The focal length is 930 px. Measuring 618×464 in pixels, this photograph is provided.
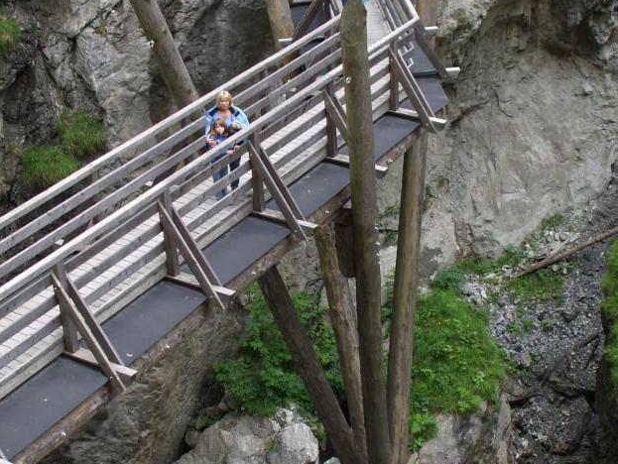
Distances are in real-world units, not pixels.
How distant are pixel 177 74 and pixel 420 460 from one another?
636 cm

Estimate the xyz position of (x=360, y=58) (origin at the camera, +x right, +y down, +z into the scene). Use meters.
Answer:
(0.40, -1.35, 7.22)

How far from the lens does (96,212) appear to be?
7.64 m

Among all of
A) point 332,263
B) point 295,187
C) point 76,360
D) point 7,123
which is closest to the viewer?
point 76,360

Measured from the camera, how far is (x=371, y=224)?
27.3 ft

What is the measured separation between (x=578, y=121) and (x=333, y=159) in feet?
32.1

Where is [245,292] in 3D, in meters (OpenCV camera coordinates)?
(-1.00, 0.96, 14.57)

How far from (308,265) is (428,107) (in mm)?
6391

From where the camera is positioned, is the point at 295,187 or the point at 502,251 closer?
the point at 295,187

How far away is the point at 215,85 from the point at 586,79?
290 inches

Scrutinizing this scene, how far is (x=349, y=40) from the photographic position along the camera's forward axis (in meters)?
7.11

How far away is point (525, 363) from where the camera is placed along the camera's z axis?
15.4 meters

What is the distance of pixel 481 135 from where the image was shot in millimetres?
17473

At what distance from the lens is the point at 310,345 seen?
10.1 metres

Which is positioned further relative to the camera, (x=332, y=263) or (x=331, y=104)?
(x=332, y=263)

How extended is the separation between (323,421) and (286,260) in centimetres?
522

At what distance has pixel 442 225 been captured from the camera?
1708 centimetres

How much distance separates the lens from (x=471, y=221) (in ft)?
57.2

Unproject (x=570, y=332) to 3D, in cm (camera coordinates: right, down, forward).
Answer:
(436, 168, 1565)

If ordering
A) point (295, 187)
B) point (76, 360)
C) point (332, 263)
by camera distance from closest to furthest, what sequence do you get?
point (76, 360) < point (295, 187) < point (332, 263)

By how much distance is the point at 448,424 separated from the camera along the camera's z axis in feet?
42.9

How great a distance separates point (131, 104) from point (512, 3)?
7014mm

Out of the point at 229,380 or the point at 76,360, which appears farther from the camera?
the point at 229,380
